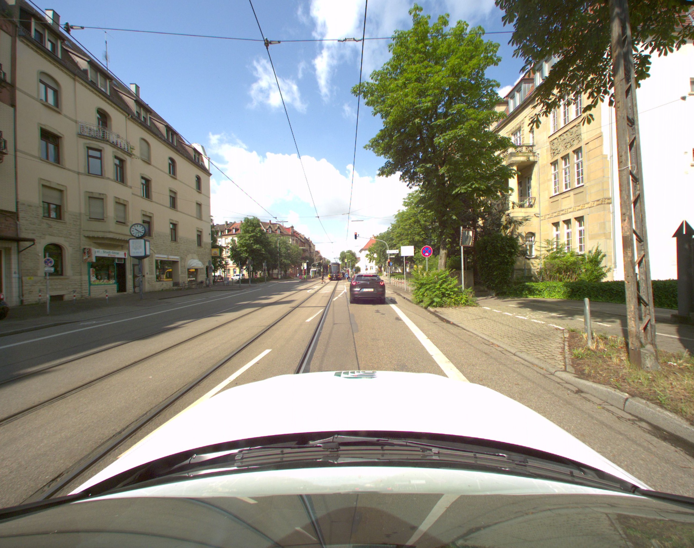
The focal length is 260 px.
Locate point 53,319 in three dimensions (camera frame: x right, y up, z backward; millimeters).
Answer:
(-12564, -1947, -10955)

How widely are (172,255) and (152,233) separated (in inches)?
137

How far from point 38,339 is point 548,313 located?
1494 centimetres

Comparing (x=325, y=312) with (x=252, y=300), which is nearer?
(x=325, y=312)

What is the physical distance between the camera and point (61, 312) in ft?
40.3

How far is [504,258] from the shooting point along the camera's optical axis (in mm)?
13096

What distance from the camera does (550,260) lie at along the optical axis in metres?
15.3

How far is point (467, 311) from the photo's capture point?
387 inches

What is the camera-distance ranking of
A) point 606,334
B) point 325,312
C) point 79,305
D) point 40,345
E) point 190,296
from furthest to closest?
point 190,296 > point 79,305 > point 325,312 > point 40,345 > point 606,334

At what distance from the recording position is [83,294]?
17.7 meters

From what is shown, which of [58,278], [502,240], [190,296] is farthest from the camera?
[190,296]

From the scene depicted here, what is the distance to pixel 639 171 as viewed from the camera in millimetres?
3587

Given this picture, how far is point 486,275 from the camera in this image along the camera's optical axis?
45.6ft

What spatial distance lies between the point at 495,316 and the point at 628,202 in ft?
17.6

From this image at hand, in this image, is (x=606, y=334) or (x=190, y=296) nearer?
(x=606, y=334)

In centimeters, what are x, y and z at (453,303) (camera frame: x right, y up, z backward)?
(432, -132, -1107)

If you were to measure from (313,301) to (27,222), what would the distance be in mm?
16955

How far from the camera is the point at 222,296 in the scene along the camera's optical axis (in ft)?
71.0

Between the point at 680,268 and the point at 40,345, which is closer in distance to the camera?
the point at 40,345

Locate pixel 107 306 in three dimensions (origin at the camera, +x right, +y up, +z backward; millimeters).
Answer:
(-13776, -1901, -14639)

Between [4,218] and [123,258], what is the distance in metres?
7.54

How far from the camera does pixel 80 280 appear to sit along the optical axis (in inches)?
693

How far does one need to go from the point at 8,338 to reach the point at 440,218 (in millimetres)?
15463
